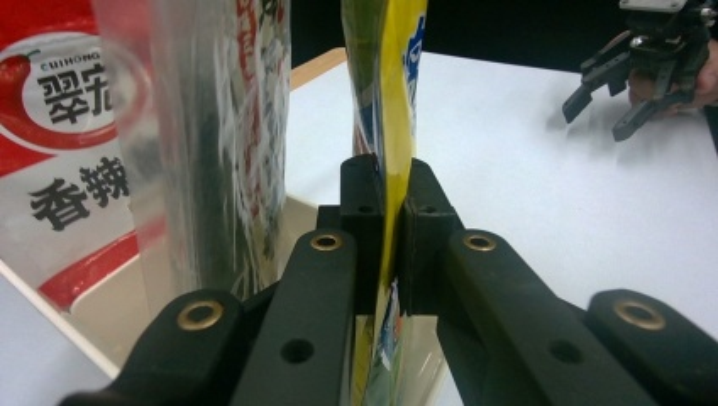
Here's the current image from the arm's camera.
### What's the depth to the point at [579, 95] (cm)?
41.4 centimeters

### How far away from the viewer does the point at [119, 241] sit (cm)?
23.0 centimeters

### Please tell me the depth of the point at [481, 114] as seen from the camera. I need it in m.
0.487 meters

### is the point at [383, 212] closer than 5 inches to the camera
Yep

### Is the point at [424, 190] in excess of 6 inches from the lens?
Nope

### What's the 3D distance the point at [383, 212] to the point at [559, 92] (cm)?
56.9 centimeters

